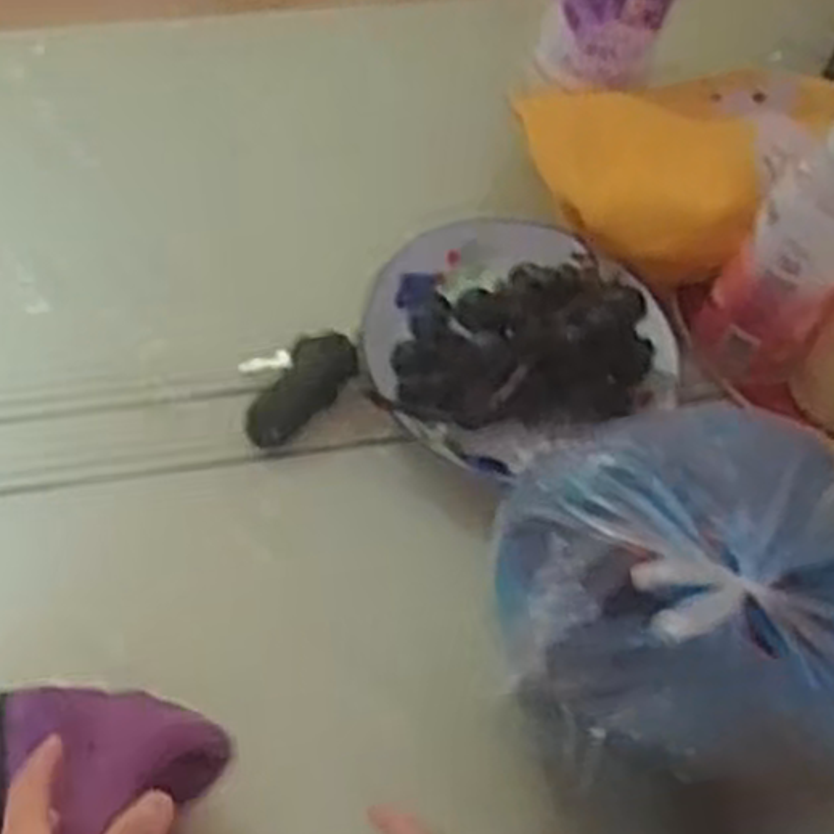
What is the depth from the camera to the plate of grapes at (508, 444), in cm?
76.8
